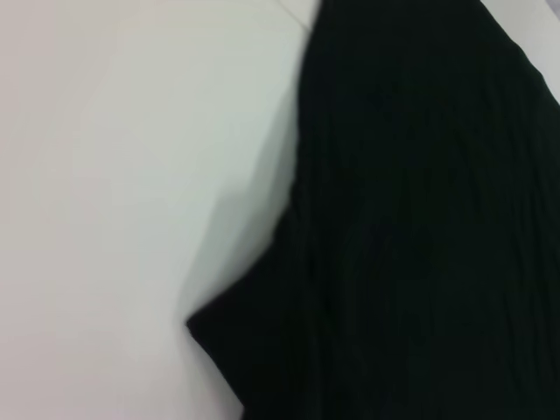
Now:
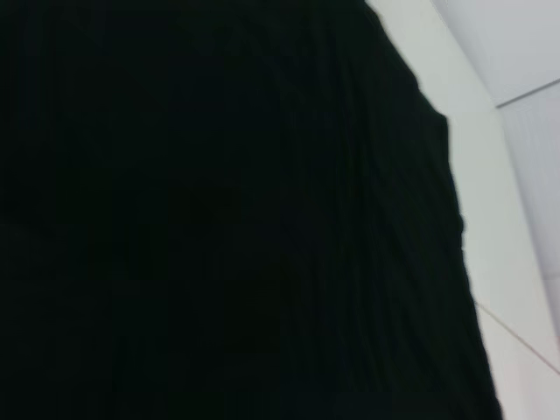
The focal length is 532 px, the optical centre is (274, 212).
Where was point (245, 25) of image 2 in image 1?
[448, 97]
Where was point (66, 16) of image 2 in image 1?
[341, 101]
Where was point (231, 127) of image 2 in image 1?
[442, 181]
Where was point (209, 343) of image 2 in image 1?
[438, 352]
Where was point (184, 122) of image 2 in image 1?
[411, 177]
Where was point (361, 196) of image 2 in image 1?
[542, 245]
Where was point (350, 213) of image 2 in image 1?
[534, 259]
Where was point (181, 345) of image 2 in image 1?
[421, 350]
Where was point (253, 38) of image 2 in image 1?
[453, 106]
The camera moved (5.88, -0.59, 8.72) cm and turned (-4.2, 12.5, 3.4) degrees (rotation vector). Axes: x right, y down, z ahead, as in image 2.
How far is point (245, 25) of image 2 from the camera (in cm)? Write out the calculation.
Same point in image 1: (448, 97)
Lens distortion: small
With the camera's turn undone = (448, 97) rotated by (4.2, -12.5, -3.4) degrees = (320, 55)
Disparity in x = 320 - 245 = 75 px
Pixels from centre = 320 - 274 = 46 px
Depth = (focal length · move right - pixels from centre · move ahead) / disparity = (532 · 5.88 - 46 · 8.72) / 75 = (3128.16 - 401.12) / 75 = 2727.04 / 75 = 36.4 cm
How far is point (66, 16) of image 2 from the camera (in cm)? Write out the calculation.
Same point in image 1: (341, 101)
Lens distortion: small
With the camera's turn undone = (341, 101) rotated by (4.2, -12.5, -3.4) degrees = (217, 59)
Disparity in x = 217 - 66 = 151 px
Pixels from centre = 217 - 274 = -57 px
Depth = (focal length · move right - pixels from centre · move ahead) / disparity = (532 · 5.88 - (-57) · 8.72) / 151 = (3128.16 - (-497.04)) / 151 = 3625.2 / 151 = 24.0 cm
